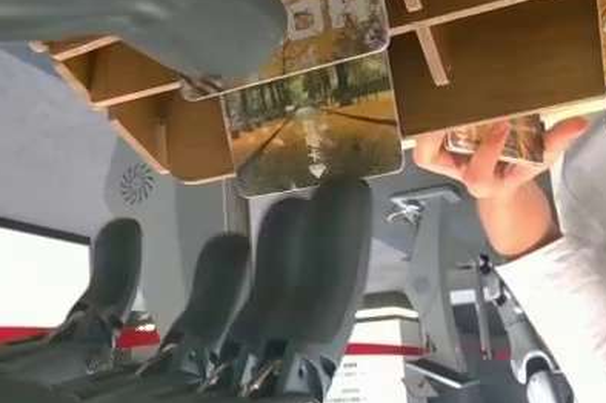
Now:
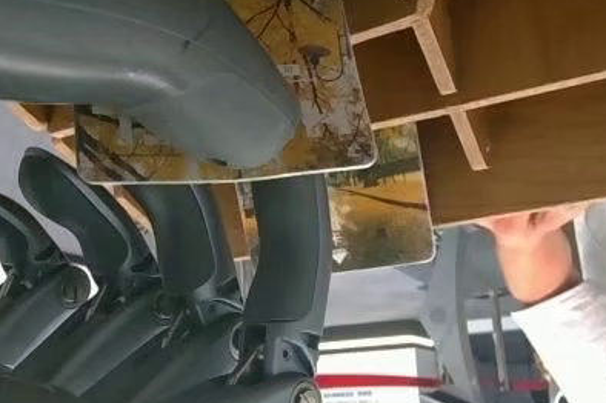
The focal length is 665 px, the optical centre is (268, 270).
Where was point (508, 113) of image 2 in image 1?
[466, 31]
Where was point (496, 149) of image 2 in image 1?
[456, 67]
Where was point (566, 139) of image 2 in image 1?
[518, 56]
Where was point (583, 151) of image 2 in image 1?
[532, 66]
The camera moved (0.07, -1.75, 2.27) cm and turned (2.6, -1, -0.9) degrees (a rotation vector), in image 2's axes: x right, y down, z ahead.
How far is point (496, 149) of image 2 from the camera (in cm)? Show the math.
Same point in image 1: (456, 67)
Lens distortion: small
With the camera's turn undone = (456, 67) rotated by (-2.6, 1, 0.9) degrees = (469, 102)
Shift in y = 102 - 149 = -47 px
Pixels from centre = 102 - 270 = -168 px
Depth = (focal length * move down - pixels from centre * move ahead) / shift = (665 * (-1.75) - (-168) * 2.27) / (-47) = (-1163.75 - (-381.36)) / (-47) = -782.39 / (-47) = 16.6 cm
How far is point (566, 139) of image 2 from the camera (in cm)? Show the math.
Same point in image 1: (518, 56)
Lens distortion: small
With the camera's turn undone = (518, 56) rotated by (-2.6, 1, 0.9) degrees = (531, 92)
Shift in y = 92 - 139 = -47 px
Pixels from centre = 92 - 270 = -178 px
Depth = (focal length * move down - pixels from centre * move ahead) / shift = (665 * (-1.75) - (-178) * 2.27) / (-47) = (-1163.75 - (-404.06)) / (-47) = -759.69 / (-47) = 16.2 cm
